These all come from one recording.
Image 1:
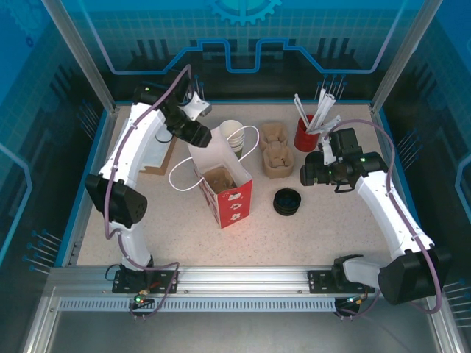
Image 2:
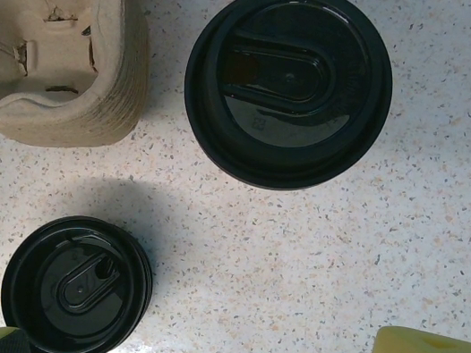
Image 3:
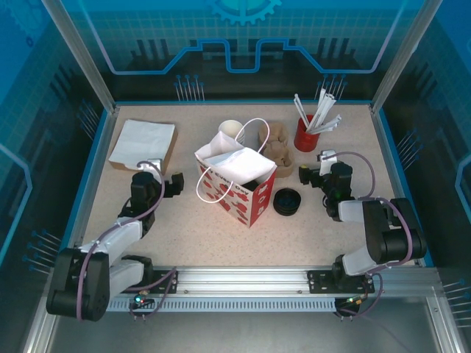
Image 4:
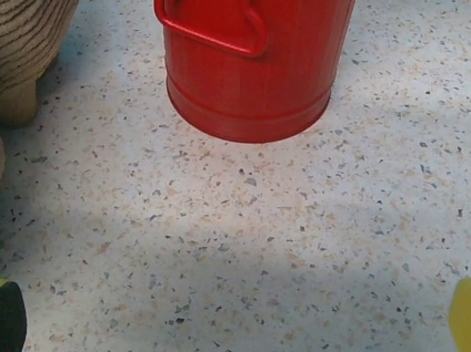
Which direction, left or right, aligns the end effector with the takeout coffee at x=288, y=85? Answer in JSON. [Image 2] {"answer": "right"}
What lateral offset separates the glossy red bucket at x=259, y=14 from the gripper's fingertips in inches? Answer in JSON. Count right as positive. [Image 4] {"right_in": 0.4}
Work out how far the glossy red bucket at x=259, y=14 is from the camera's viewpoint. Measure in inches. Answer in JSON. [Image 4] {"answer_in": 6.1}
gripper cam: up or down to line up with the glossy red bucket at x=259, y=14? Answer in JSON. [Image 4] {"answer": "up"}
